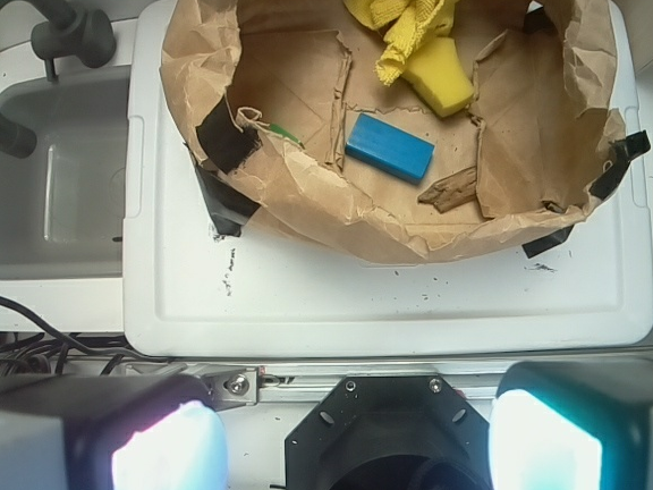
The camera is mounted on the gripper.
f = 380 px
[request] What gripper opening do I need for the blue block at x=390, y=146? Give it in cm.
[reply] approx. 3.2cm
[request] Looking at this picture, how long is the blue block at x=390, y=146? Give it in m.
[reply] approx. 0.061m
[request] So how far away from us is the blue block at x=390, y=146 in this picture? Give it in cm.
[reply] approx. 27.0cm
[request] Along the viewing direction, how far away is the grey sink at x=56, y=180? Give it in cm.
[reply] approx. 38.8cm
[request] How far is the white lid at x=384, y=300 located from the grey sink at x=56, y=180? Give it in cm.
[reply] approx. 38.1cm
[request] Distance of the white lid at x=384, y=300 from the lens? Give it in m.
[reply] approx. 0.280m
